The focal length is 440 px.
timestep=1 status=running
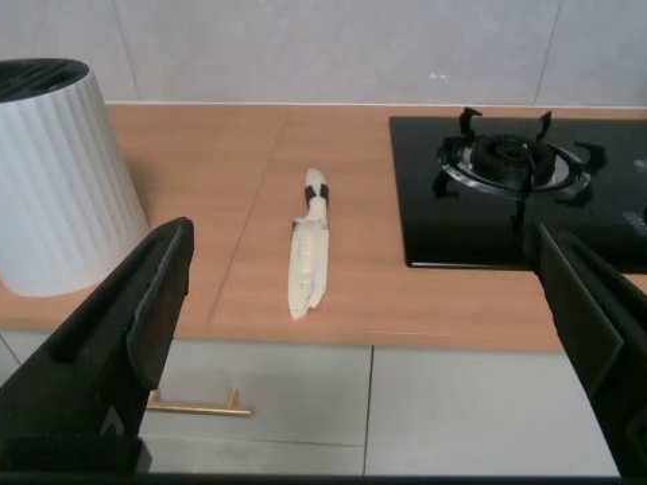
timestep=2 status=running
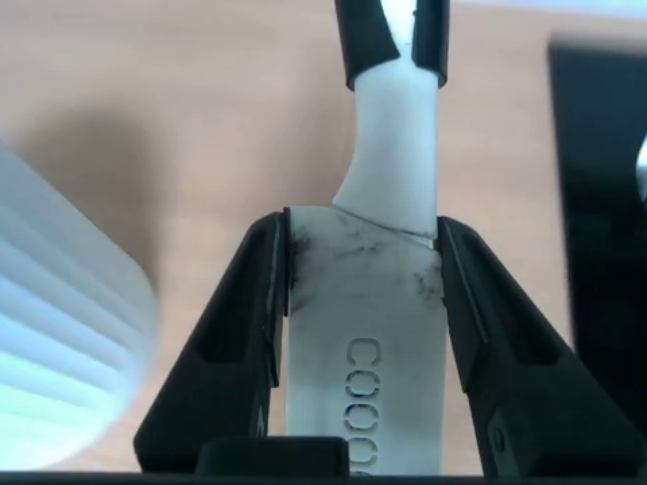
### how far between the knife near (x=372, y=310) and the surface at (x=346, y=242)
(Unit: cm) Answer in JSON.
{"answer_cm": 2.1}

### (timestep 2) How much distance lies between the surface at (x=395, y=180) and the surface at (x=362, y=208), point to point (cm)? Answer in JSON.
{"answer_cm": 1.2}

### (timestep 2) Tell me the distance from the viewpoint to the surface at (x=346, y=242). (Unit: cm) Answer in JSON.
{"answer_cm": 13.0}

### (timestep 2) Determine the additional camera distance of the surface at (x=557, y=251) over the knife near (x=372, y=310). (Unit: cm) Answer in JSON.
{"answer_cm": 24.8}

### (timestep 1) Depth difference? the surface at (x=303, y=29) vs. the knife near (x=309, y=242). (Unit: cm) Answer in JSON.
{"answer_cm": 29.4}

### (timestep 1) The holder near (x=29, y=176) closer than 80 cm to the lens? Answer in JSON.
{"answer": true}

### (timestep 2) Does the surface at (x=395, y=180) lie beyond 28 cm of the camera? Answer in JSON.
{"answer": false}

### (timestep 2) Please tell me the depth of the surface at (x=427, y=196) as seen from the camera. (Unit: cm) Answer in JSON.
{"answer_cm": 13.1}

